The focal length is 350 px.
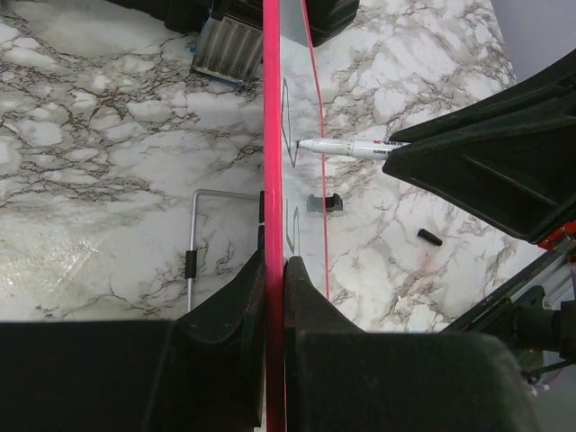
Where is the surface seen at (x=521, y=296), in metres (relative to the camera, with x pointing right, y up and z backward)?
(0.399, -0.132, -0.602)

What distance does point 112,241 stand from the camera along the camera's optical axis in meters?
0.31

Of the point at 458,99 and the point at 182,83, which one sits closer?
the point at 182,83

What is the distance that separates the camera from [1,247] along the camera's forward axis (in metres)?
0.27

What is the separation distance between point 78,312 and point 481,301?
0.54 metres

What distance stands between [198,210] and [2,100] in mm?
183

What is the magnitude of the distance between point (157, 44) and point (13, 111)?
5.77 inches

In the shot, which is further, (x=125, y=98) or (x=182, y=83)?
(x=182, y=83)

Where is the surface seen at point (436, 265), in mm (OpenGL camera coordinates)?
(211, -66, -508)

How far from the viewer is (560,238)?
16.8 centimetres

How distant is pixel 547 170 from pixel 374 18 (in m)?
0.46

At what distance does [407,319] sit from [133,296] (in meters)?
0.34

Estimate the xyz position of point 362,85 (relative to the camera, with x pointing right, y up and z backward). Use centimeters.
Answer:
(10.0, 18.8, -49.0)

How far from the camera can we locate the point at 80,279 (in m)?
0.29

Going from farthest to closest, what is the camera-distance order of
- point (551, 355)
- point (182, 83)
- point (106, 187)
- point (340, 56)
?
1. point (551, 355)
2. point (340, 56)
3. point (182, 83)
4. point (106, 187)

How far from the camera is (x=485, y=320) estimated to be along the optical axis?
544mm

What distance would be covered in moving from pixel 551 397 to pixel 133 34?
32.15 inches

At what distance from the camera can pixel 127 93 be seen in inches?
13.25

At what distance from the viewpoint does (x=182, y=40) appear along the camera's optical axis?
0.37m

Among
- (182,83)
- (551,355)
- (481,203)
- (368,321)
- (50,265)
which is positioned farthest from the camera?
(551,355)

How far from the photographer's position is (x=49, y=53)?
30.9cm

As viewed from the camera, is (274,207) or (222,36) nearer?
(274,207)

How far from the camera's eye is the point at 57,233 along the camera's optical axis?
0.29 m
